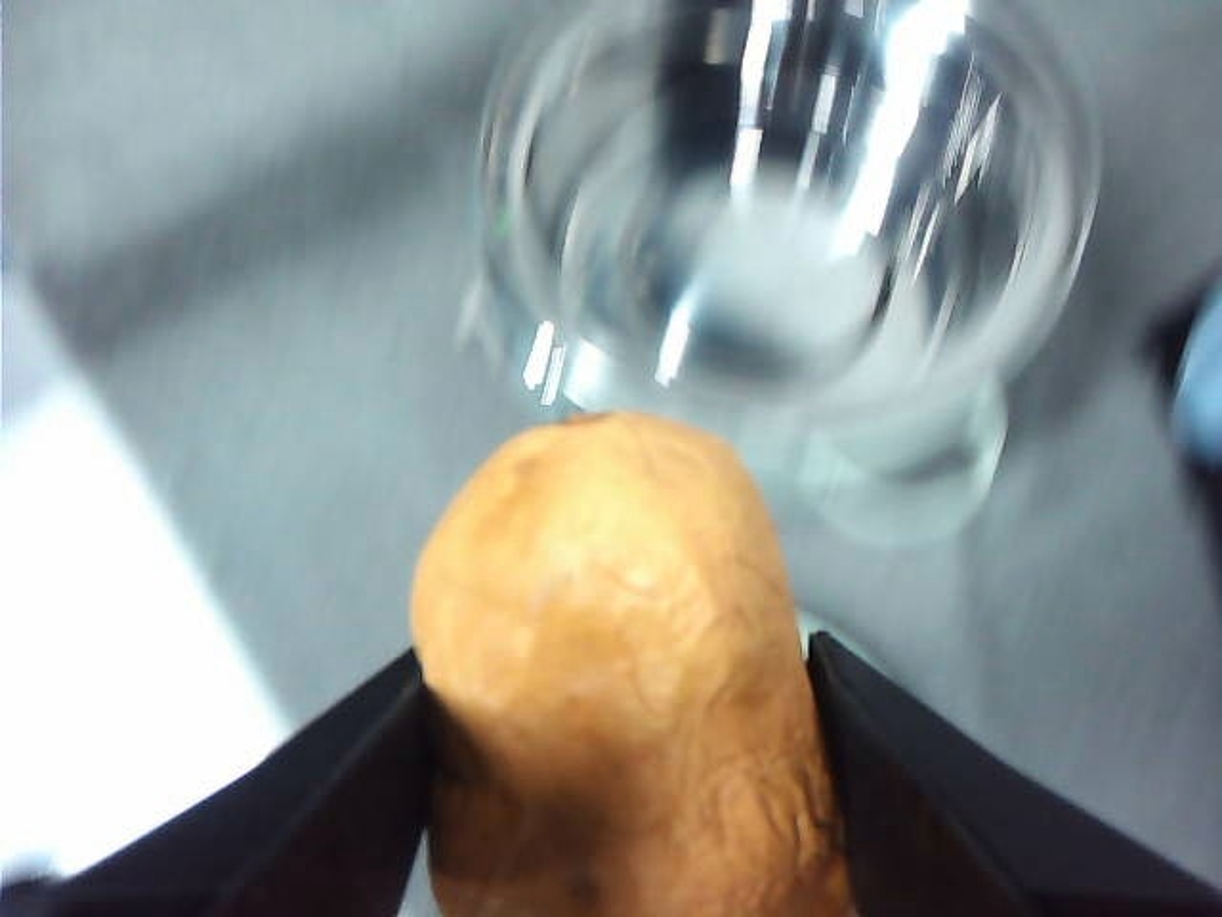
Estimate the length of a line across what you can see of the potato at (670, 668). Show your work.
Actual span ≈ 4.6 cm
Edge pixels: (427, 687), (802, 659)
Span in pixels = √((802 - 427)² + (687 - 659)²) = 376 px
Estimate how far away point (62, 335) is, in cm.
48.4
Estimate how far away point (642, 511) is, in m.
0.100
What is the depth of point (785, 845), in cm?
9.7
